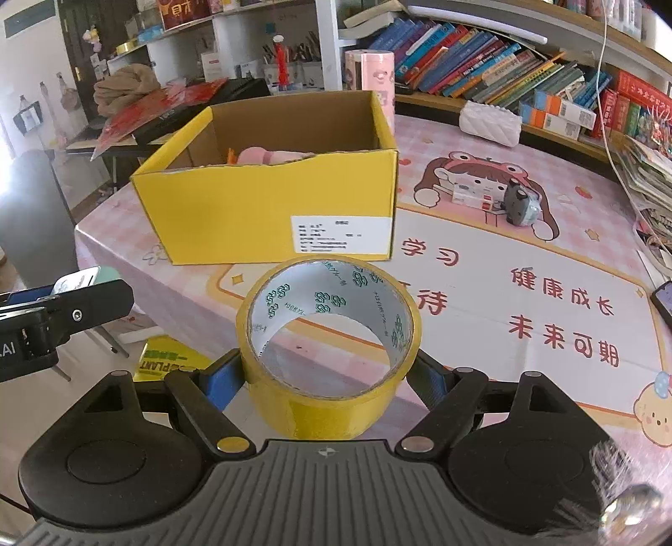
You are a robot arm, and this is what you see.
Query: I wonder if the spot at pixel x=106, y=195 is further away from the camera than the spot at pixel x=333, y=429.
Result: Yes
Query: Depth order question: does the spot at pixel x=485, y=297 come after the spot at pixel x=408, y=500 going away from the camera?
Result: Yes
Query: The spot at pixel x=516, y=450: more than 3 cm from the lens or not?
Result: Yes
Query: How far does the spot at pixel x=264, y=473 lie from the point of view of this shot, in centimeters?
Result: 4.8 cm
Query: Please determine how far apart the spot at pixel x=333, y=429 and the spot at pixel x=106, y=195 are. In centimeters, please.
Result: 280.2 cm
